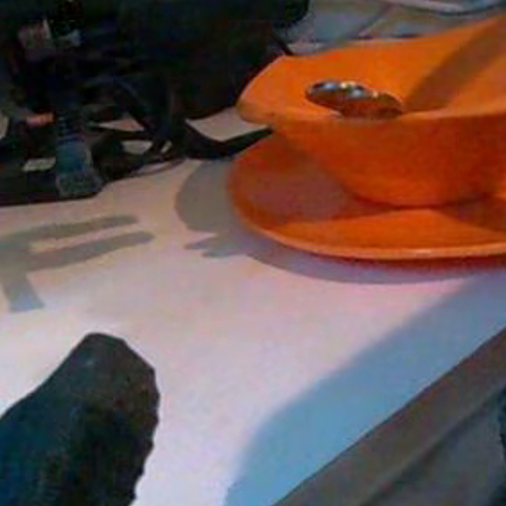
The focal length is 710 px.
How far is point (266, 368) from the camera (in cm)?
24.6
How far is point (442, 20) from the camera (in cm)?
50.8
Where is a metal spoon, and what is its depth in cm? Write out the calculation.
Position in the image: (347, 95)
Endpoints: (307, 95), (398, 102)
Apparent size = √((398 - 307)² + (102 - 95)²) = 91 px
Physical size ≈ 3.1 cm
Distance = focal length × physical size / apparent size = 710 × 3.1 / 91 = 24.2 cm
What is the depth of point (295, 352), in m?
0.251
